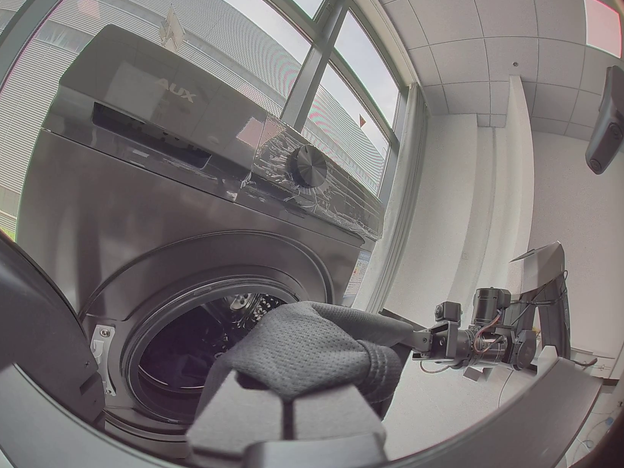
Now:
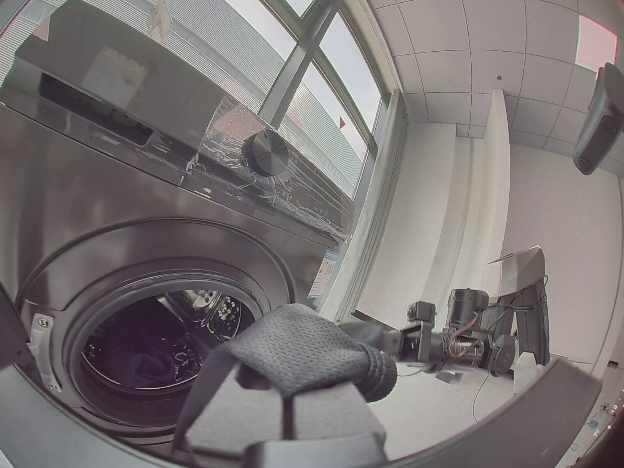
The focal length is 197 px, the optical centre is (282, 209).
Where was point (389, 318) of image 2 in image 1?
[418, 318]
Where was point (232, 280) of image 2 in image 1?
[279, 284]
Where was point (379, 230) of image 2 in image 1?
[405, 228]
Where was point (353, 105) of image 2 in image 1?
[372, 102]
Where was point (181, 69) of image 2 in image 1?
[227, 93]
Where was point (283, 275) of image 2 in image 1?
[322, 277]
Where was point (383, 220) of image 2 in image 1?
[409, 217]
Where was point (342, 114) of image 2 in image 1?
[361, 112]
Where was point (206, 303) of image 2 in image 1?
[242, 304]
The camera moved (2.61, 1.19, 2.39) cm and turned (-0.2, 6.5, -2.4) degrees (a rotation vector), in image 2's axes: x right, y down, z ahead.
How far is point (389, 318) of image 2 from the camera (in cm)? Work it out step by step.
Same point in image 1: (418, 318)
Lens distortion: too large to triangulate
Estimated depth ≈ 198.4 cm
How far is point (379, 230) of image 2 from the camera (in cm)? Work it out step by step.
Same point in image 1: (405, 228)
Lens distortion: too large to triangulate
Estimated depth ≈ 216.9 cm
